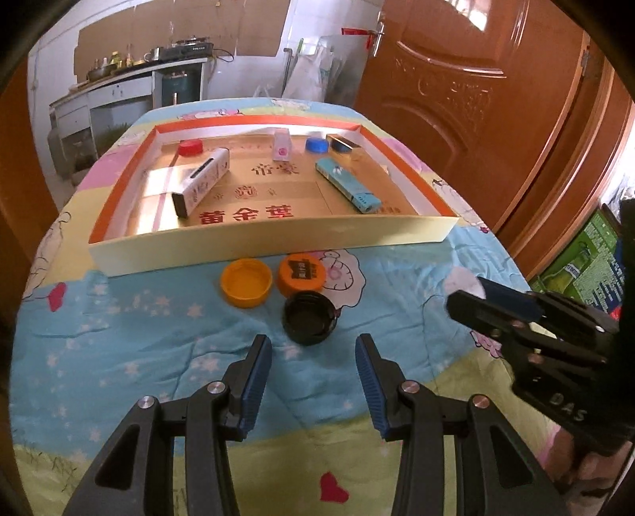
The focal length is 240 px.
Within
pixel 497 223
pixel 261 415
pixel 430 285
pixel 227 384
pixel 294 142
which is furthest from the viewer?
pixel 497 223

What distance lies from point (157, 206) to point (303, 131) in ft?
0.75

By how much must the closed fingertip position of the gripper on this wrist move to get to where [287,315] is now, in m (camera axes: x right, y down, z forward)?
(-0.015, -0.014, 0.001)

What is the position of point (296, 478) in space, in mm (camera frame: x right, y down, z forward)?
(-9, 96, 87)

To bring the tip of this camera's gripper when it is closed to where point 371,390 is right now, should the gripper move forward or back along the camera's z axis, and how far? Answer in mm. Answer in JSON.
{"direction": "back", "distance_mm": 43}

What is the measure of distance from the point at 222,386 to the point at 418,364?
4.53 inches

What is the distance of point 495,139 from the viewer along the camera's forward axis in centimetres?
39.9

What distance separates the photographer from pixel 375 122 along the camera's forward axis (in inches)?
31.78

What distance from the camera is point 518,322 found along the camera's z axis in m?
0.09

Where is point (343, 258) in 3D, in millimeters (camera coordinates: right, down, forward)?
(20, -14, 175)

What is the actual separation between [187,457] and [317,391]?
0.08m

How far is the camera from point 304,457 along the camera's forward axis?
0.10 m

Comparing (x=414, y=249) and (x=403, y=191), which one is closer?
(x=414, y=249)

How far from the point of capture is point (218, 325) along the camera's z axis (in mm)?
128

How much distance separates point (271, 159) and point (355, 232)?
14.2cm

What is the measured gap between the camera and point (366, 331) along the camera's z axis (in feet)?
0.47

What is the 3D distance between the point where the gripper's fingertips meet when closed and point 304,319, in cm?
1.5

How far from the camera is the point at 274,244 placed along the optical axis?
15.6 centimetres

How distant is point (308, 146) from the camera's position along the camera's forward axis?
0.28 m

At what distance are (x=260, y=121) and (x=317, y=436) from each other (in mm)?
342

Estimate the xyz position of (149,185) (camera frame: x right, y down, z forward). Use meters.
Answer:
(-0.164, -0.091, 0.187)

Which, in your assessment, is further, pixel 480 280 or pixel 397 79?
pixel 397 79

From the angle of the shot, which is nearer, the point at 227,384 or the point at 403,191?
the point at 227,384

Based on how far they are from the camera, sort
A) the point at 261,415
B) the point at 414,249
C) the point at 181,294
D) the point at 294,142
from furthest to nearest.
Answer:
the point at 294,142 > the point at 414,249 > the point at 181,294 > the point at 261,415

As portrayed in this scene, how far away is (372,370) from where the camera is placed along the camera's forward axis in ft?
0.29

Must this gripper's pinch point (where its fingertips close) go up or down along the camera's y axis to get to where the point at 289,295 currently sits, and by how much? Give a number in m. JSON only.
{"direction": "up", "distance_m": 0.025}

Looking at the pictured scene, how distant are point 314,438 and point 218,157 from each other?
0.723 feet
